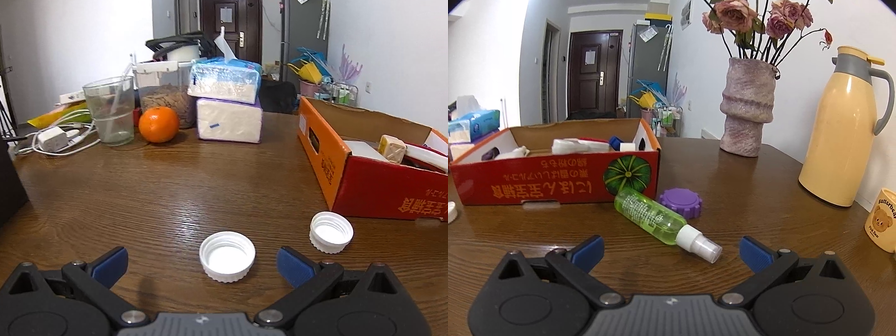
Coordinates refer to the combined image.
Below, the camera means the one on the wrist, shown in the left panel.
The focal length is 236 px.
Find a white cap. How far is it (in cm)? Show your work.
Location: (227, 257)
Endpoints: (199, 257), (255, 257)
Span in pixels = 255 − 199 = 56 px
Physical span ≈ 4.1 cm
Distance from the camera = focal length × physical span / span in pixels = 236 × 4.1 / 56 = 17.3 cm
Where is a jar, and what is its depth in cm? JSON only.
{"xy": [164, 93], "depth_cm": 38.4}
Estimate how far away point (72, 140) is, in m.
0.385
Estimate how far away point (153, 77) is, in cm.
36.5
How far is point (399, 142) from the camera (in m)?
0.292
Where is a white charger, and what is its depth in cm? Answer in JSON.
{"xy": [51, 139], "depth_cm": 35.4}
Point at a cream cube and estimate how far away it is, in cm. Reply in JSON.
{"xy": [392, 148], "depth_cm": 29.5}
